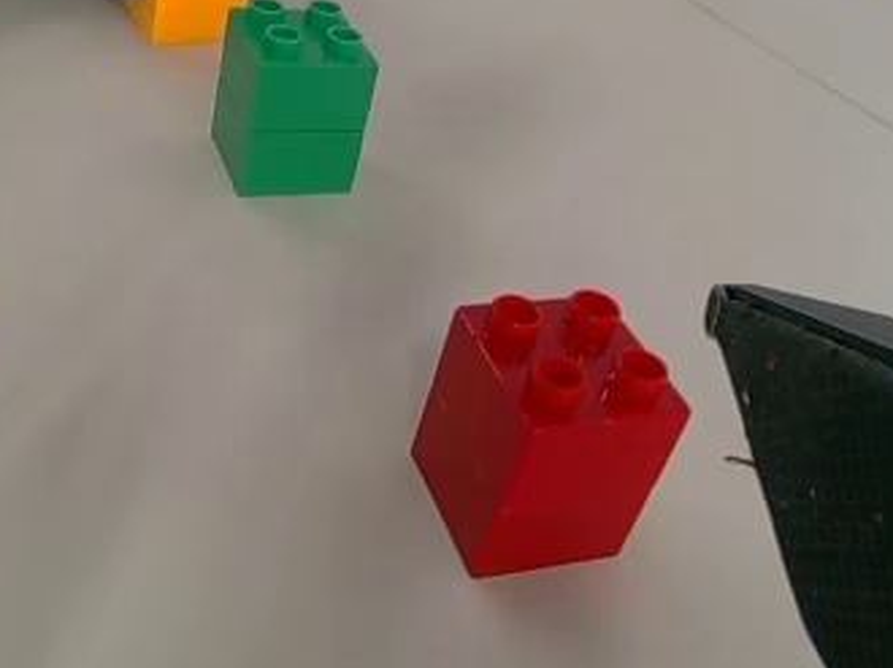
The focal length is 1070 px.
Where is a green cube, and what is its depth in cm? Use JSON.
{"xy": [299, 71], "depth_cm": 25.7}
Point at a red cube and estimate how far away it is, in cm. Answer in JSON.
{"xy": [550, 428], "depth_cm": 16.7}
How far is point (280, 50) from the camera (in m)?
0.26
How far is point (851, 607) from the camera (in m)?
0.08
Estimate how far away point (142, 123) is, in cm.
29.0
